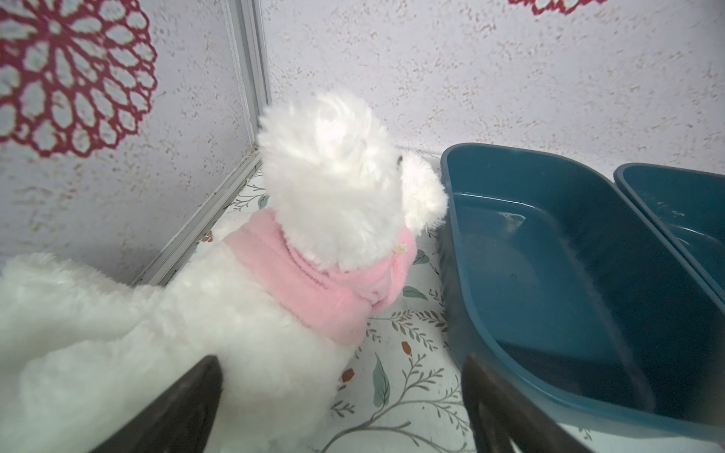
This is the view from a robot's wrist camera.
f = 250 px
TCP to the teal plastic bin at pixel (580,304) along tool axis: 11.4 centimeters
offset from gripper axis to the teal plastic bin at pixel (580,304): right: 21.7 centimeters / down: 7.8 centimeters
